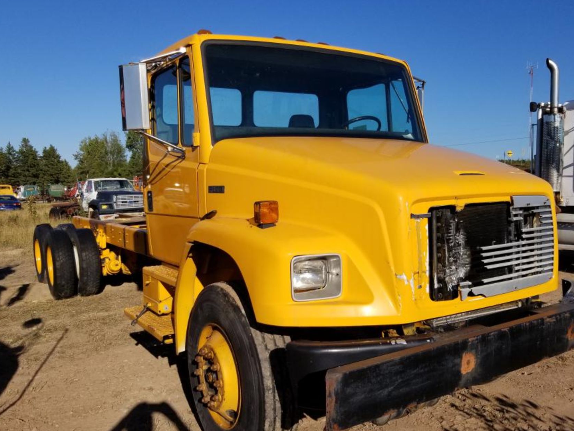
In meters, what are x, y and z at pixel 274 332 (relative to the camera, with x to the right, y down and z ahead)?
(-0.07, 0.64, 2.85)

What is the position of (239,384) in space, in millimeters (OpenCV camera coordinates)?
(-269, 961, 2939)

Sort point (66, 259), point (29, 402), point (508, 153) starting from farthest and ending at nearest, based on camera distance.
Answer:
point (508, 153), point (66, 259), point (29, 402)

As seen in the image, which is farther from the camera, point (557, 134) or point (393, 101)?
point (557, 134)

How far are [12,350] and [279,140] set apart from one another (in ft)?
12.6

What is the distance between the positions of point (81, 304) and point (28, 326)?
3.48ft

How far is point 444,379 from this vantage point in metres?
2.52

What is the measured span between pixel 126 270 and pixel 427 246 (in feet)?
19.4

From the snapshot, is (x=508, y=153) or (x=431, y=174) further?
(x=508, y=153)

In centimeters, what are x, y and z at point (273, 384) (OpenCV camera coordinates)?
(-7, 89, 272)

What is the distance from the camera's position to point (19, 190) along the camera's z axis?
5436cm

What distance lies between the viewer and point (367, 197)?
2.69 meters

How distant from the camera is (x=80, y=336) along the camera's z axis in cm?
585

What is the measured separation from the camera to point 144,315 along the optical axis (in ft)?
15.0

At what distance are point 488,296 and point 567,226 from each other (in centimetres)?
726

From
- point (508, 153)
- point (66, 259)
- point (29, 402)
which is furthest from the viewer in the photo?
point (508, 153)

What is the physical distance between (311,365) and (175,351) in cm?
310

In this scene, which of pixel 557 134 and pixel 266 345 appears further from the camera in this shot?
pixel 557 134

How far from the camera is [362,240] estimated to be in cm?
269

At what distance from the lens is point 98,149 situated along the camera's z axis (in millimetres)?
72322

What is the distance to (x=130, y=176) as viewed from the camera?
62585mm

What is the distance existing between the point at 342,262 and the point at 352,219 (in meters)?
0.24

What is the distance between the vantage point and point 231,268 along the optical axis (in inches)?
137
